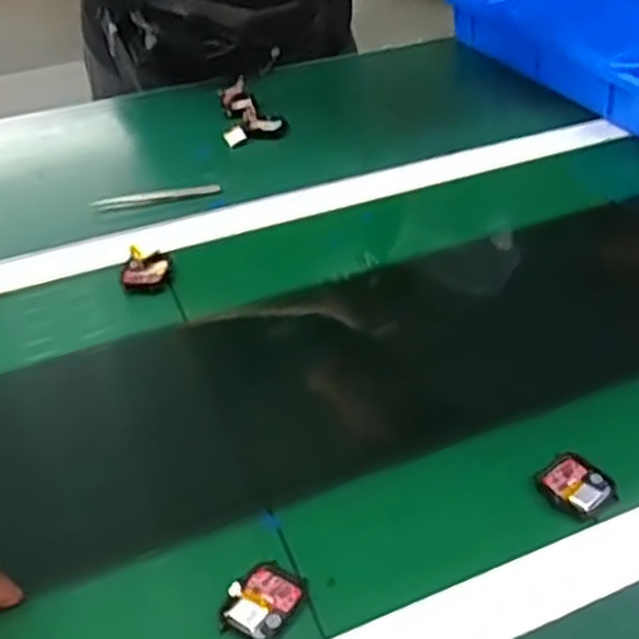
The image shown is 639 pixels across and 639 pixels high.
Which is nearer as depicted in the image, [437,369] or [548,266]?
[548,266]

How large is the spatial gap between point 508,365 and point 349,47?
1.739ft

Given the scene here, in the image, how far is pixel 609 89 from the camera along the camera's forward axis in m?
0.802

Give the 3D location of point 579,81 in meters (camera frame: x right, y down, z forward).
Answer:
(0.281, -0.255, 0.834)

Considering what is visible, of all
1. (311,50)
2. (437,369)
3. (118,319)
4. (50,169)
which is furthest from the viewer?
(437,369)

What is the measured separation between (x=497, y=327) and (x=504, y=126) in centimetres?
43.7

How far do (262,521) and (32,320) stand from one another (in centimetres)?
28.0

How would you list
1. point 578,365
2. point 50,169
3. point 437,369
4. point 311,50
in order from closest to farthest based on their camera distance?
point 50,169 < point 311,50 < point 578,365 < point 437,369

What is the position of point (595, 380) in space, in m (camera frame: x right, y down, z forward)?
(0.415, 0.092, 1.143)

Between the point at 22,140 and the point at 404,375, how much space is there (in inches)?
27.41

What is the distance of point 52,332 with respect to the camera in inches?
25.45

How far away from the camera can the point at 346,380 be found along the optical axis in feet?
4.482

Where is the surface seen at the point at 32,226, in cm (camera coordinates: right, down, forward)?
(-27.4, -8.8, 81.0)

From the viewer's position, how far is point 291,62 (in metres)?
1.023

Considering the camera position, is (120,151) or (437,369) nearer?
(120,151)

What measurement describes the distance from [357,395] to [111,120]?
0.647 metres

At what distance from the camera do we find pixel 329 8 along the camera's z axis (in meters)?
1.044

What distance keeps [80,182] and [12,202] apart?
6.8 cm

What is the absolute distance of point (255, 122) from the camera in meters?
0.864

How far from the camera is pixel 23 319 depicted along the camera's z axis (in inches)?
25.88

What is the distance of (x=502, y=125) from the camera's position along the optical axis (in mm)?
870

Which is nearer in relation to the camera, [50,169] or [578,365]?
[50,169]

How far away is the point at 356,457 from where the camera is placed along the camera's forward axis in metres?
1.380
